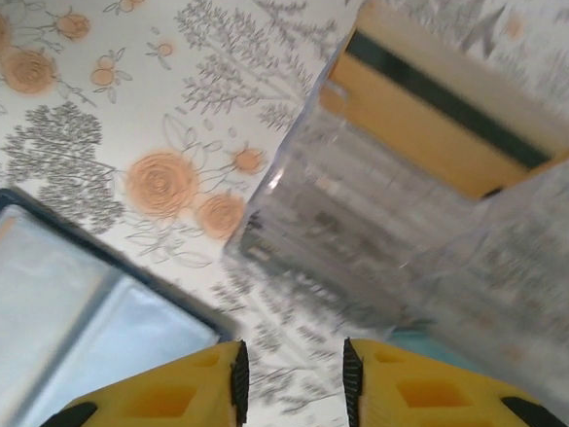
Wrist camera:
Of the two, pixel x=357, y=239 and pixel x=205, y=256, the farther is pixel x=205, y=256.
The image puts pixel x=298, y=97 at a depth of 0.25 m.
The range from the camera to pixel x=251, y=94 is 0.25 m.
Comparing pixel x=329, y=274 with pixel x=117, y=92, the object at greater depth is pixel x=117, y=92.
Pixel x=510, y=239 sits 0.25 m from the camera.
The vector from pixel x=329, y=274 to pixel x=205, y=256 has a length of 0.08 m.
